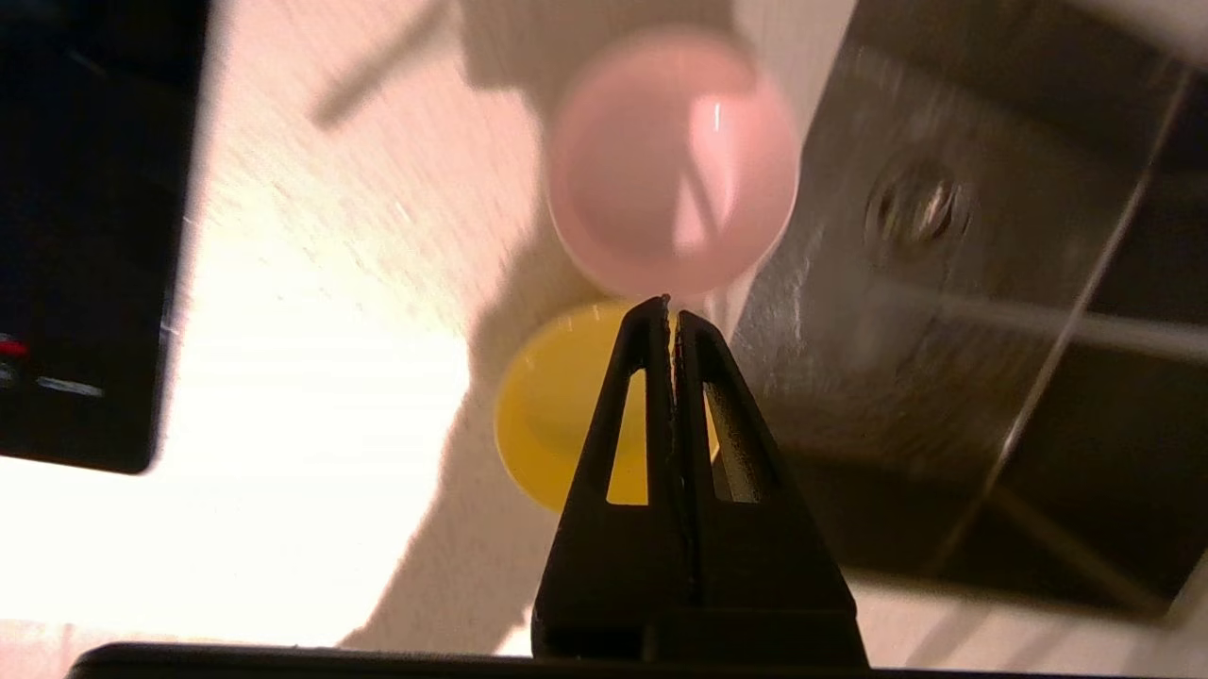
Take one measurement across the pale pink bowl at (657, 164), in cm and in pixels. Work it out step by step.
Physical size ~ 14.0 cm
Edge pixels: (547, 164), (797, 164)
Apparent size = 797 - 547 = 250 px
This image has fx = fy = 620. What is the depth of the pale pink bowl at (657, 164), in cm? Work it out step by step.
Distance from the camera = focal length * physical size / apparent size = 620 * 14.0 / 250 = 34.7 cm
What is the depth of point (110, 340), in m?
0.31
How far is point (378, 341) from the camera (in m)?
0.33
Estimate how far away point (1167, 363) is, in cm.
59.8
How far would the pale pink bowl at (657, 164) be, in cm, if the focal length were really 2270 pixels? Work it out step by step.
Distance from the camera = focal length * physical size / apparent size = 2270 * 14.0 / 250 = 127.1 cm
